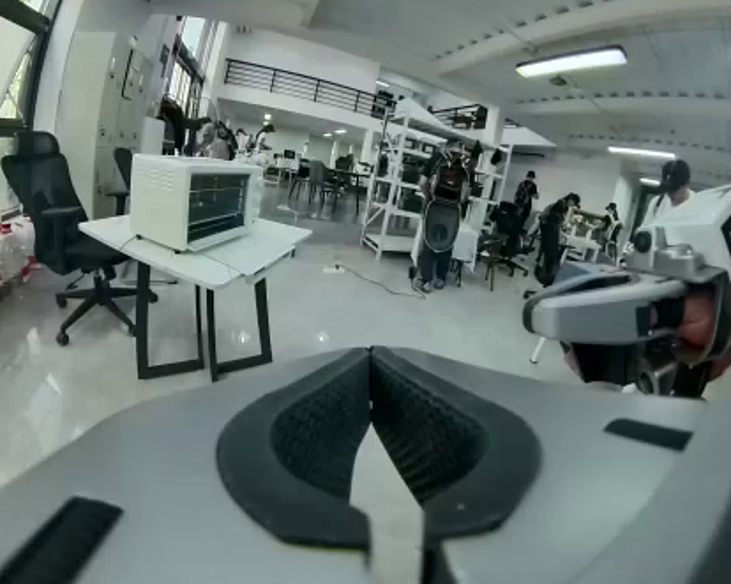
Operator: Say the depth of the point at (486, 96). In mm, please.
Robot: 3316 mm
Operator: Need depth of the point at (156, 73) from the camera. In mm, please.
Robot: 1798 mm
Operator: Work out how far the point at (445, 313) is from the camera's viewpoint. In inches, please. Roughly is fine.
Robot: 96 in
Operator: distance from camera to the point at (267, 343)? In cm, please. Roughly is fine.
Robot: 140 cm
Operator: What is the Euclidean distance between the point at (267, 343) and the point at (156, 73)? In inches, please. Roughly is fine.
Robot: 122 in
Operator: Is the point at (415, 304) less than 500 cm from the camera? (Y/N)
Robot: Y
